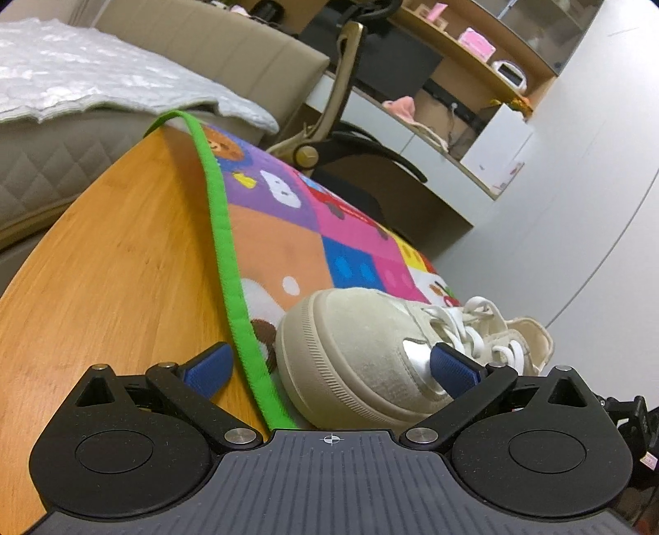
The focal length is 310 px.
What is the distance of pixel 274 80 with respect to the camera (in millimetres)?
1025

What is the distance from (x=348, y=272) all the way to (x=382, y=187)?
143.2 centimetres

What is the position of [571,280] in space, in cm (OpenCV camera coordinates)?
(59.6, 2.4, 58.7)

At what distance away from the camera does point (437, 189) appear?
1200 millimetres

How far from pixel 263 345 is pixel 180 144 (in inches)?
11.02

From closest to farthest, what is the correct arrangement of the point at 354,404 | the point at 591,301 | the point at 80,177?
the point at 354,404 < the point at 80,177 < the point at 591,301

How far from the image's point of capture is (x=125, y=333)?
11.7 centimetres

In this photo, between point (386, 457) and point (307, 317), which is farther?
point (307, 317)

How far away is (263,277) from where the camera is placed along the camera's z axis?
187mm

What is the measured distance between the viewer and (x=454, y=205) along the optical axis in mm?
1214

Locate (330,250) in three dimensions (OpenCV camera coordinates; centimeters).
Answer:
(0.1, -1.8, 27.3)

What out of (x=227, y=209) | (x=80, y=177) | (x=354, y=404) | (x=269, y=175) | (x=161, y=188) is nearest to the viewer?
(x=354, y=404)

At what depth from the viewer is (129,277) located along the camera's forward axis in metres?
0.141

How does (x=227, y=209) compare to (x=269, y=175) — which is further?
(x=269, y=175)

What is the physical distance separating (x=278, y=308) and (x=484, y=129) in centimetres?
141.6

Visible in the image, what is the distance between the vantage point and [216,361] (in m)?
0.116

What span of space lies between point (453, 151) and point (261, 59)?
3.455 ft

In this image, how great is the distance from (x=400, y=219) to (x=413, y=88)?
736 mm

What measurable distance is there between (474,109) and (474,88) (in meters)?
0.133

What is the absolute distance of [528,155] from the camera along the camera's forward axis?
1064mm

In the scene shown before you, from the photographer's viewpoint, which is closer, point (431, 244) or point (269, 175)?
point (269, 175)

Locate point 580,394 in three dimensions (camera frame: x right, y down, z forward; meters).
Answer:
(0.074, 0.037, 0.062)

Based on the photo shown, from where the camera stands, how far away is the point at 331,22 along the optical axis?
1.215 m
